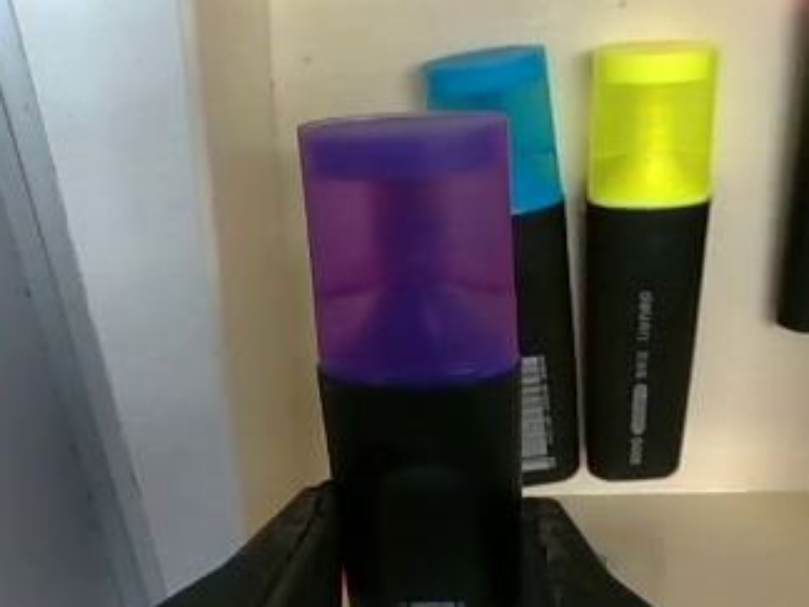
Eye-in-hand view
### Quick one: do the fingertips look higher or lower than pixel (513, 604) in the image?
higher

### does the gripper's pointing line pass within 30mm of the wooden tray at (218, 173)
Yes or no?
no

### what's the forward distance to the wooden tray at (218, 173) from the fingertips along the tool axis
~50mm

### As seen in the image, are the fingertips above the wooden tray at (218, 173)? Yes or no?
no

